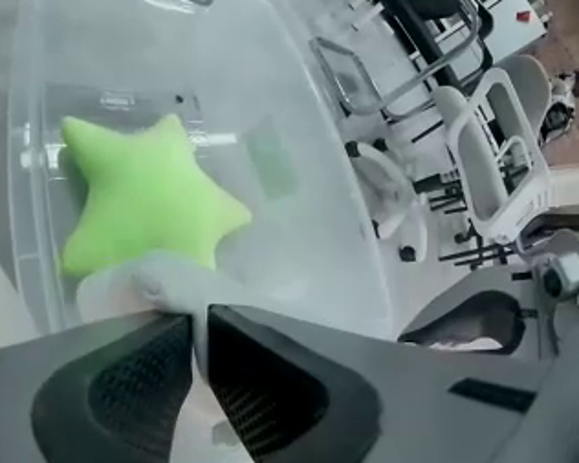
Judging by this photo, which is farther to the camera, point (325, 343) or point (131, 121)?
point (131, 121)

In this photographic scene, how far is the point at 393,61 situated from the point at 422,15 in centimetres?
139.9

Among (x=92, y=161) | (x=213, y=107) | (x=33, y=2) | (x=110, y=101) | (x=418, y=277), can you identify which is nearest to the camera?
(x=33, y=2)

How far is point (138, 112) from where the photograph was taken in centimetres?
47.3

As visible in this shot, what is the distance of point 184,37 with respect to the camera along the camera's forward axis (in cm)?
41.2

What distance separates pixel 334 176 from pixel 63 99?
1.694 ft

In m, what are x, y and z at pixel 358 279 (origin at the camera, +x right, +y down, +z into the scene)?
(0.109, 0.076, 0.465)

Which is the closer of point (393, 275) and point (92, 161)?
point (92, 161)

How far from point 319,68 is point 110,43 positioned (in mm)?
1013

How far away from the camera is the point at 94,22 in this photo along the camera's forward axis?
279 mm

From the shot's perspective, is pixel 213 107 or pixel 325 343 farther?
pixel 213 107

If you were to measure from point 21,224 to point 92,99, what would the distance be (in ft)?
1.387

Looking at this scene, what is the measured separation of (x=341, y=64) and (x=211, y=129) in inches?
39.85

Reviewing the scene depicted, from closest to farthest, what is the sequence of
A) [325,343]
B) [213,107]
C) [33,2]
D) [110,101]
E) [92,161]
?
1. [325,343]
2. [33,2]
3. [92,161]
4. [110,101]
5. [213,107]

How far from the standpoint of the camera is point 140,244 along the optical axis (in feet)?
1.089

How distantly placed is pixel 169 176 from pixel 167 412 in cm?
34.9

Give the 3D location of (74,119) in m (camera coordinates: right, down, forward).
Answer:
(-0.333, -0.168, 0.320)

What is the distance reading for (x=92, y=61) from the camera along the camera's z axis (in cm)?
34.7

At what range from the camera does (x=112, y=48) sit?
0.350m

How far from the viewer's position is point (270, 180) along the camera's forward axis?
0.549 m

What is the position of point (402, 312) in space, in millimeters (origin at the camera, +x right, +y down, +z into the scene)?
(444, 319, 1130)

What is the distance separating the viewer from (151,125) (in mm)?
493

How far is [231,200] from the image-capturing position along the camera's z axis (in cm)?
48.9
